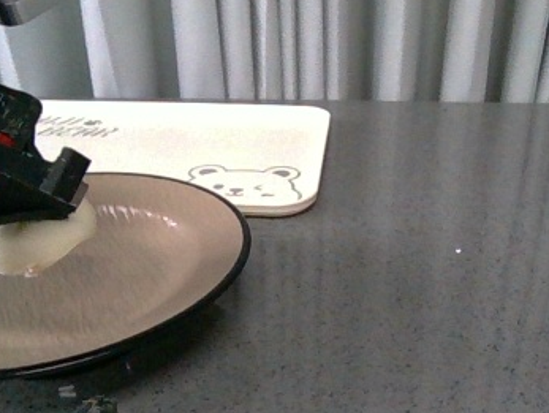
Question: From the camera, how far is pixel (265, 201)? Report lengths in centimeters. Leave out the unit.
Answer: 52.7

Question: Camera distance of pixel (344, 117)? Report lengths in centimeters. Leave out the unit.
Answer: 75.0

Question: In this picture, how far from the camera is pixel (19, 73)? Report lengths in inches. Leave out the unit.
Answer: 32.8

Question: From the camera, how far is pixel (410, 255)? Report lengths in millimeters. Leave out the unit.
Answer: 449

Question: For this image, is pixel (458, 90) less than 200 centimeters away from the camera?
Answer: yes

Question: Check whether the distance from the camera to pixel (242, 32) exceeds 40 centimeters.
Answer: yes

